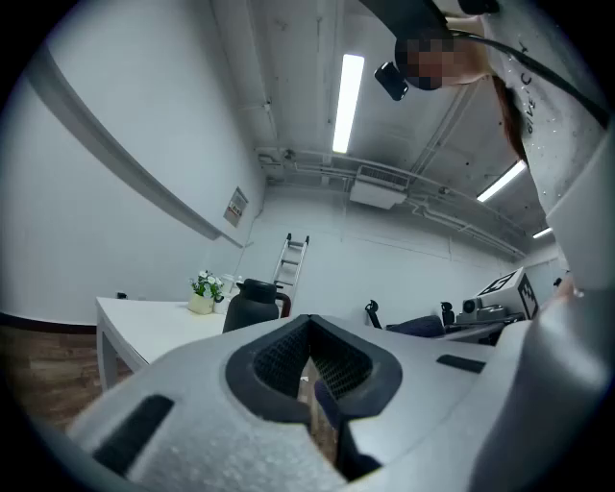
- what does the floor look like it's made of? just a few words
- brown wood or wood-look planks
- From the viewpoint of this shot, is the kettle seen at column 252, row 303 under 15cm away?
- No.
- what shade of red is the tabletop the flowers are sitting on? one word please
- white
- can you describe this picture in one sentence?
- a fisheye view from a gripper in a white-walled room, with a table holding a potted plant and a dark jug, a ladder against the back wall, and a person partly visible at the upper right.
